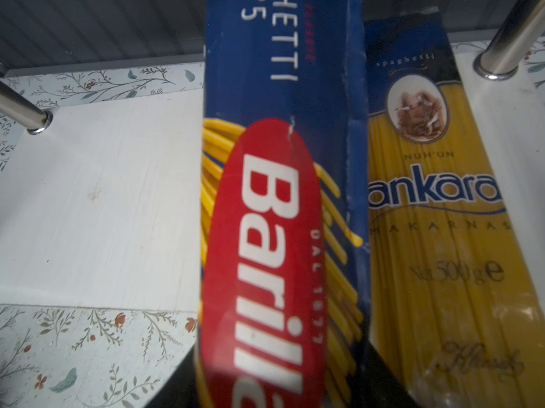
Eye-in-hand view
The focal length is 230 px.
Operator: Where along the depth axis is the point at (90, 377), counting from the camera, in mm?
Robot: Roughly 231 mm.
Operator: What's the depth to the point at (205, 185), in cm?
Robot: Roughly 6 cm.
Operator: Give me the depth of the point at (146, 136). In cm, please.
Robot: Roughly 23 cm.
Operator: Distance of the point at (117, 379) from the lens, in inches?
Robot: Roughly 9 in.
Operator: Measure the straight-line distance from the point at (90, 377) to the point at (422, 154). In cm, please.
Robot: Roughly 33 cm.
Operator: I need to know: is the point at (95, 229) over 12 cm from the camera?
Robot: Yes.
